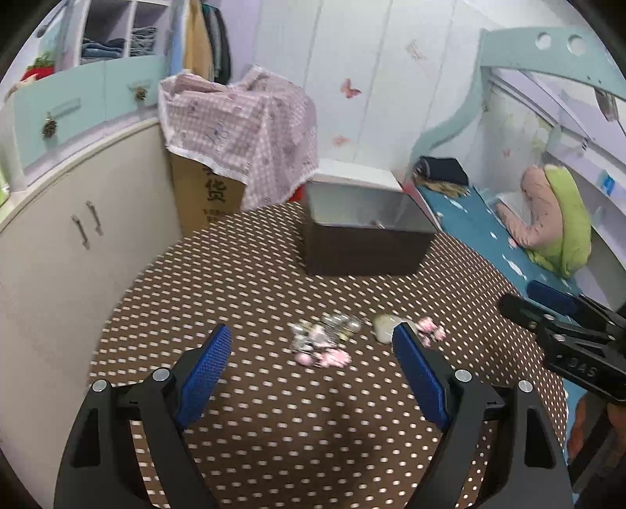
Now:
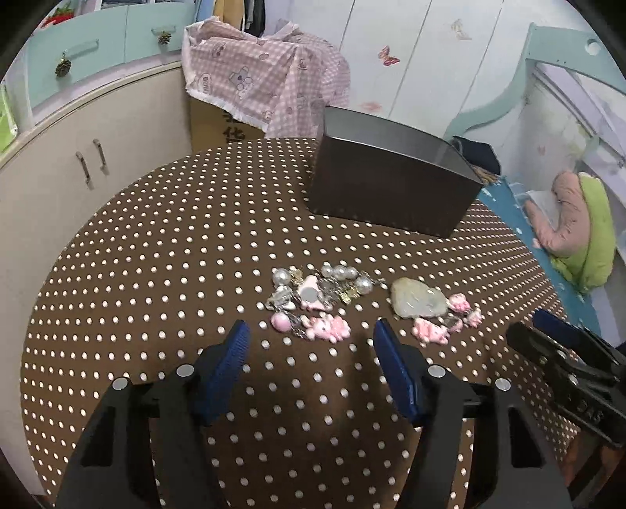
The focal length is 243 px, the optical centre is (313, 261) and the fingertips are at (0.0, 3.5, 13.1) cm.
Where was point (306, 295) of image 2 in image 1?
[316, 339]
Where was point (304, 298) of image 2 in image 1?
[315, 341]
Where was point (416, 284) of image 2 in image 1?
[391, 318]
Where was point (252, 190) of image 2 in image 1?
[258, 261]
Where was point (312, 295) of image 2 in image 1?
[320, 338]
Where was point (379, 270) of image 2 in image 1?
[363, 312]
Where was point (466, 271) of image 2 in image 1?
[432, 298]
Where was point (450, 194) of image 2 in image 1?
[409, 245]
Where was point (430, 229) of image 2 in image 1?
[398, 271]
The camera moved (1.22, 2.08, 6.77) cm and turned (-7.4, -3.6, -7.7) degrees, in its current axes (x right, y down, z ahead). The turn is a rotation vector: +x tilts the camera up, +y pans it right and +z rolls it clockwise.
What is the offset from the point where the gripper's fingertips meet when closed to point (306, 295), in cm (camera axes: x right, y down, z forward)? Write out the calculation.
Same point in image 1: (316, 339)
Lens distortion: small
Without the rotation = (316, 339) rotated by (7.4, 3.6, 7.7) degrees = (323, 306)
Parallax in x = 323 - 306 = 17 px
Pixels from centre = 323 - 313 = 10 px
Depth = (focal length · move right - pixels from centre · move ahead) / parallax = (243 · 1.22 - 10 · 6.77) / 17 = (296.46 - 67.7) / 17 = 228.76 / 17 = 13.5 cm
Right of the camera = (x - centre x) · depth / focal length = (306 - 313) · 13.5 / 243 = -0.4 cm
Down from the camera = (y - centre y) · depth / focal length = (295 - 261) · 13.5 / 243 = 1.9 cm
Offset = (right, down, depth) - fingertips = (-0.4, 1.9, 13.5) - (0.0, 3.5, 13.1) = (-0.4, -1.6, 0.4) cm
Between the fingers? maybe
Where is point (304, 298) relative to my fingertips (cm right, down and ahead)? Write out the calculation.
Same point in image 1: (315, 341)
Lens distortion: small
Without the rotation = (315, 341) rotated by (7.4, 3.6, 7.7) degrees = (322, 308)
Parallax in x = 322 - 304 = 18 px
Pixels from centre = 322 - 313 = 9 px
Depth = (focal length · move right - pixels from centre · move ahead) / parallax = (243 · 1.22 - 9 · 6.77) / 18 = (296.46 - 60.93) / 18 = 235.53 / 18 = 13.1 cm
Right of the camera = (x - centre x) · depth / focal length = (304 - 313) · 13.1 / 243 = -0.5 cm
Down from the camera = (y - centre y) · depth / focal length = (298 - 261) · 13.1 / 243 = 2.0 cm
Offset = (right, down, depth) - fingertips = (-0.5, 2.0, 13.1) - (0.0, 3.5, 13.1) = (-0.5, -1.5, 0.0) cm
Between the fingers? maybe
